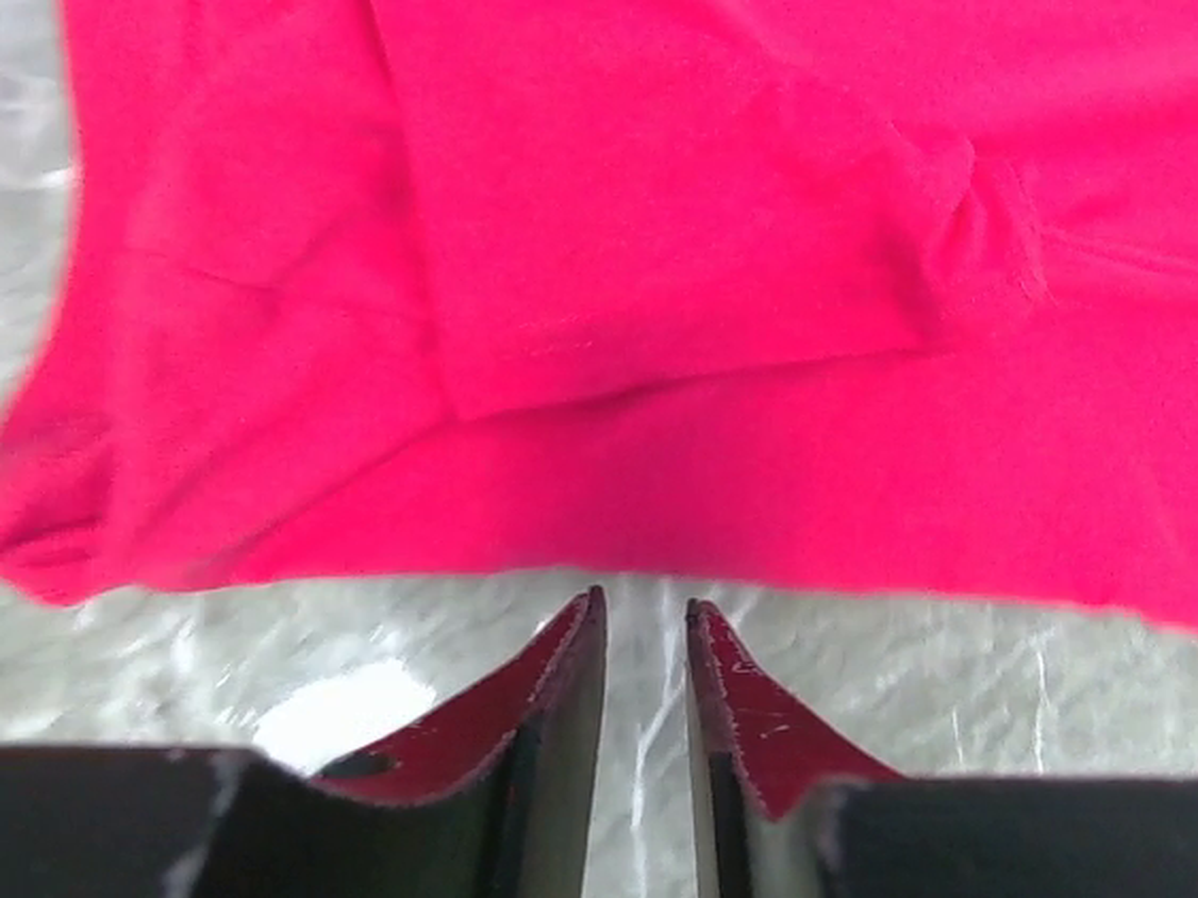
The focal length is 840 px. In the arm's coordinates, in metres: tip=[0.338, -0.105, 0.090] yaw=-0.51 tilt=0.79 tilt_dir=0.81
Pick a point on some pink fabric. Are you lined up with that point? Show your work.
Pink fabric: at (939, 296)
Where the gripper would land if lowered straight down: (591, 549)
Error right in the image ≈ 0.089 m
Error up in the image ≈ 0.066 m
Image right, in the arm's axes = (cos(yaw), sin(yaw)) = (cos(-0.51), sin(-0.51)) = (0.873, -0.488)
Image up, in the arm's axes = (-sin(yaw), cos(yaw)) = (0.488, 0.873)
Move = error right · image right + error up · image up = 0.089 · (0.873, -0.488) + 0.066 · (0.488, 0.873) = (0.110, 0.014) m
Goal = tip + move = (0.338, -0.105) + (0.110, 0.014) = (0.448, -0.091) m
Distance to move = √(0.110² + 0.014²) = 0.111 m
Lined up (within 0.02 m)? 0.111 ≥ 0.02, so no
